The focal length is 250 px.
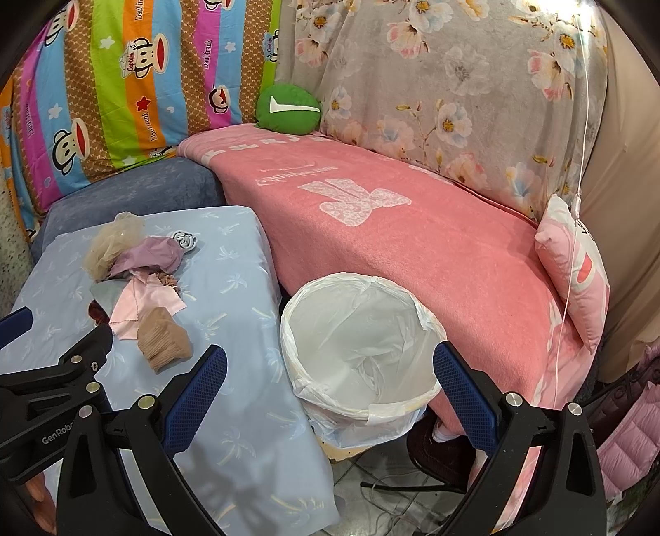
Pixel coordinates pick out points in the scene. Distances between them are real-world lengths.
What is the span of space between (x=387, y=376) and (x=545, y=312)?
0.382 metres

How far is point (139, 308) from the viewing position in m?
0.297

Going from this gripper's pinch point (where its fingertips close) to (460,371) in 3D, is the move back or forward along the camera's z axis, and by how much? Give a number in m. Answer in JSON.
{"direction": "back", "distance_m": 0.045}

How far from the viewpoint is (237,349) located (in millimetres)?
311

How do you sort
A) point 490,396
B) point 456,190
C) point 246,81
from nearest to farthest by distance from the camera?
1. point 490,396
2. point 456,190
3. point 246,81

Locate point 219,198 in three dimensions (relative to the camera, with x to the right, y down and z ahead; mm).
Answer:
(-420, -292, 858)

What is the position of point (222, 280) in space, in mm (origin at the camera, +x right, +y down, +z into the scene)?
(-183, 6, 404)

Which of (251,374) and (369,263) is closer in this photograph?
(251,374)

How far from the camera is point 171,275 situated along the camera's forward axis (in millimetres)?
367

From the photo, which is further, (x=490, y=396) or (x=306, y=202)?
(x=306, y=202)

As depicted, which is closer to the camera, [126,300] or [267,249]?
[126,300]

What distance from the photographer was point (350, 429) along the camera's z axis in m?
0.280

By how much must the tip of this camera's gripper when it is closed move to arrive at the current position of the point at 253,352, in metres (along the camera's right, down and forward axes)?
(-0.103, 0.062, 0.184)

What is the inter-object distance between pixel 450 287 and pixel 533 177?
0.666m

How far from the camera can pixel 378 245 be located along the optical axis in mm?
480

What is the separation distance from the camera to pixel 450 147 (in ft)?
2.691

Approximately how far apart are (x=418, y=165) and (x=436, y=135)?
0.165 metres

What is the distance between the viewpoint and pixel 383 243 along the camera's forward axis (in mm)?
488

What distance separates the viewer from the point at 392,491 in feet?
2.223

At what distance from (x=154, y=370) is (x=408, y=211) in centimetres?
62.3

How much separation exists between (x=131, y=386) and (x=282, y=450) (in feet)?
0.689

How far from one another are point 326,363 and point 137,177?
98.7 cm

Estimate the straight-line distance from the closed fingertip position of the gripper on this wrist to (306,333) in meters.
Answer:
0.336

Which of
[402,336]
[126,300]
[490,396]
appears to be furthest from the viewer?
[402,336]

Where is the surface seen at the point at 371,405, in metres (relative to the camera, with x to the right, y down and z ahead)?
(0.045, 0.147, 0.266)

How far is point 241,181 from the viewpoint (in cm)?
66.8

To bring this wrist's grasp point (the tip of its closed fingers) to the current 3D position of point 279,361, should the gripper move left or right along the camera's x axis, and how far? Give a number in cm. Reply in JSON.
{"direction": "left", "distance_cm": 6.7}
